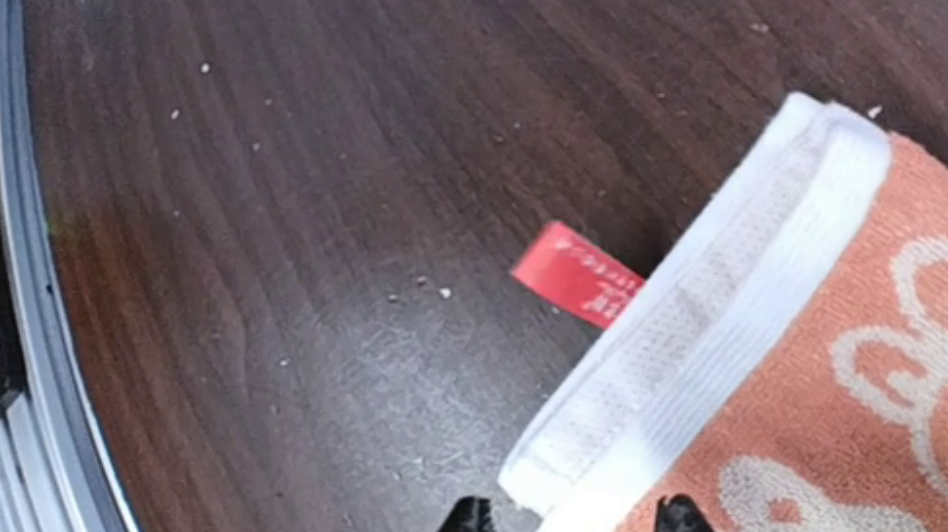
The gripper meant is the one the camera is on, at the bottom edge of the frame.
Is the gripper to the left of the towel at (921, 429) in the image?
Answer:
yes
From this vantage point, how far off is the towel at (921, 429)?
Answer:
117 mm, roughly.
